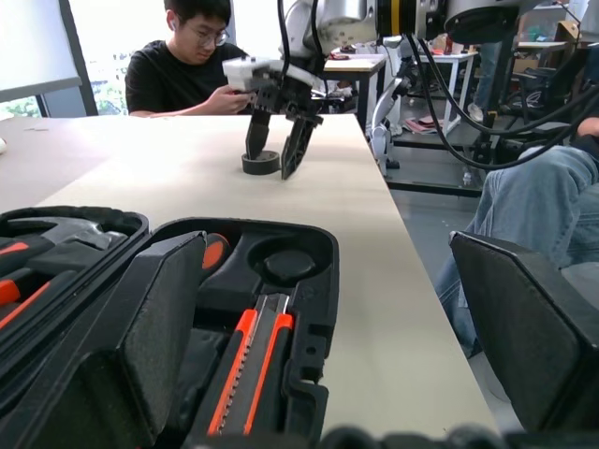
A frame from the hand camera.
Roughly how far is point x=459, y=362 from point x=273, y=88 in the actual scene, in mm? 318 mm
How much farther into the scene does point x=30, y=382 lie than point x=182, y=354, in mm? 78 mm farther.
Could you estimate how much farther point x=311, y=109 is from the camera than point x=459, y=362, in mm? 213 mm, approximately.
